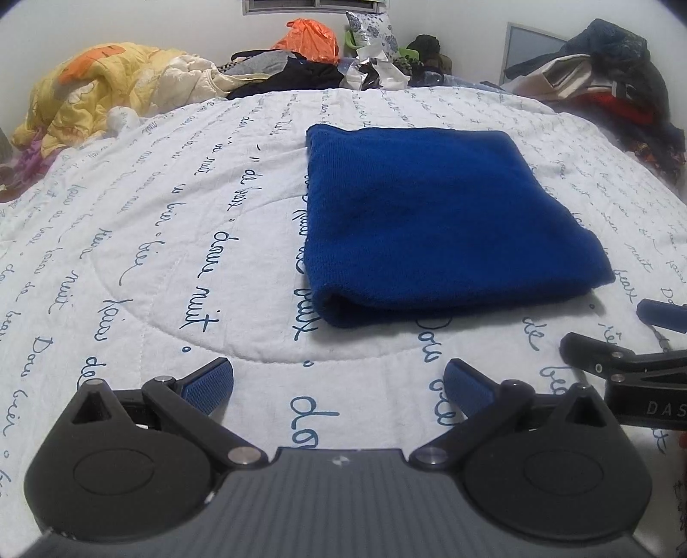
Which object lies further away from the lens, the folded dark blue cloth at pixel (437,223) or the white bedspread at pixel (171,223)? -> the white bedspread
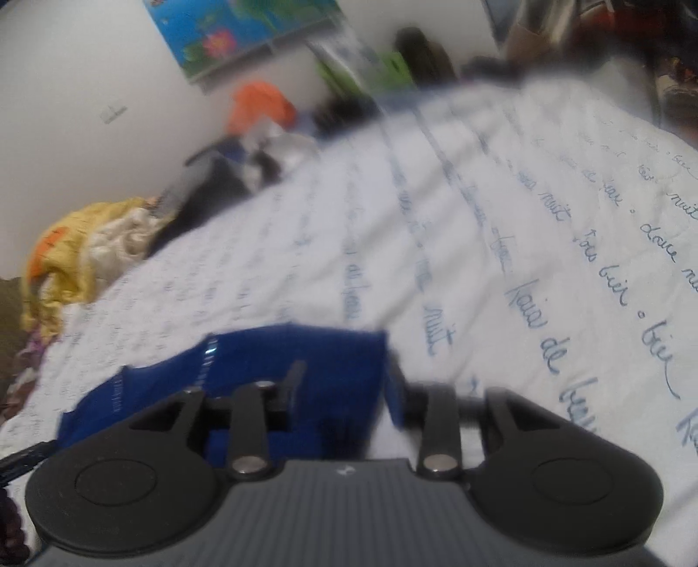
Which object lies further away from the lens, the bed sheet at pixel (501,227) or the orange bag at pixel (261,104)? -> the orange bag
